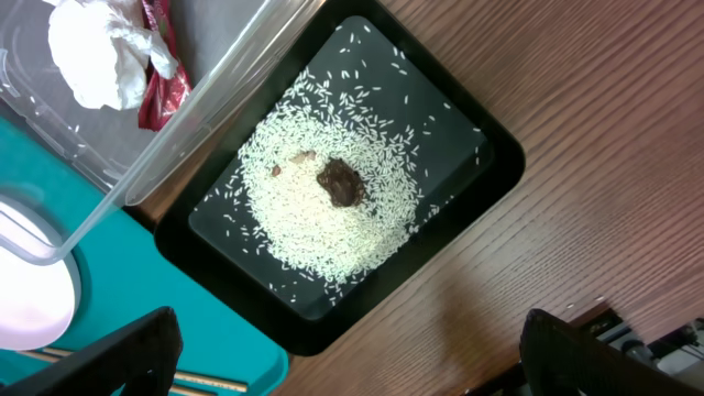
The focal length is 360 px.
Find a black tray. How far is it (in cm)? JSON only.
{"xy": [301, 322], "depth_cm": 36.6}
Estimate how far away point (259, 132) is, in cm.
30.8
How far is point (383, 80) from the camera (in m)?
0.285
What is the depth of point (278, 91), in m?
0.294
